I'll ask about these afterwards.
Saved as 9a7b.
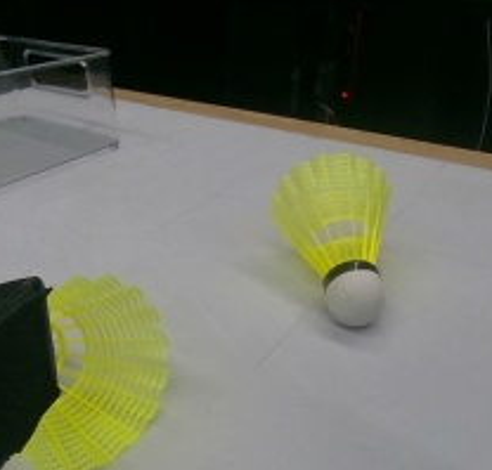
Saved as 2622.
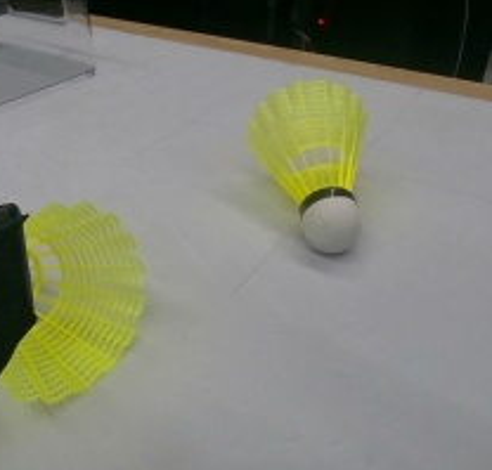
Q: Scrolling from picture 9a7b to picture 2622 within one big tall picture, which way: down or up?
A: Down
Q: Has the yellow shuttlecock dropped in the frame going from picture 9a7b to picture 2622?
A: No
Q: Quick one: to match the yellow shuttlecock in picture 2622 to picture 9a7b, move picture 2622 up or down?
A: Down
